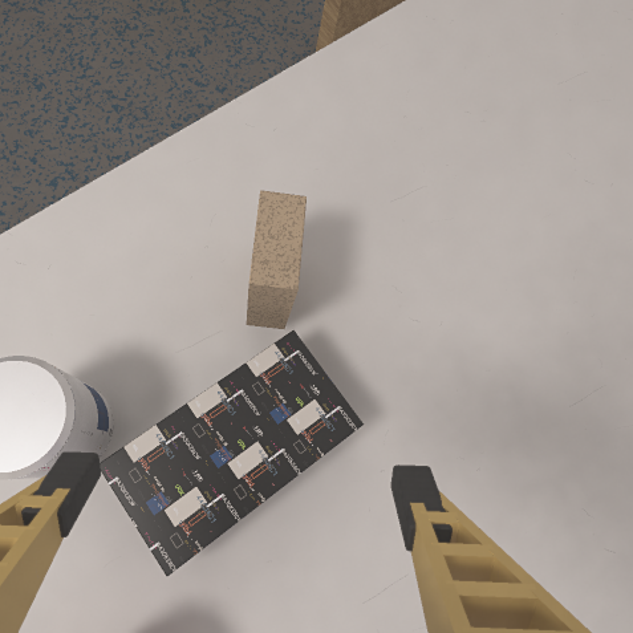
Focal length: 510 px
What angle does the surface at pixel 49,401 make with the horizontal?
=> Approximately 0°
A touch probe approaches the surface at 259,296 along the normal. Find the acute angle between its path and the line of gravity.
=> Approximately 90°
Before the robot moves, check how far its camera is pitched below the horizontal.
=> Approximately 72°
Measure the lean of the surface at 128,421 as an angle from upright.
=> Approximately 90°
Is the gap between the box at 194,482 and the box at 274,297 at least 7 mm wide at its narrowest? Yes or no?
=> Yes
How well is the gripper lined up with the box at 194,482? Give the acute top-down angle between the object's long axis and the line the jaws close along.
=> Approximately 38°
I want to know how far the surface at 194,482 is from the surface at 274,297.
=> Approximately 141 mm
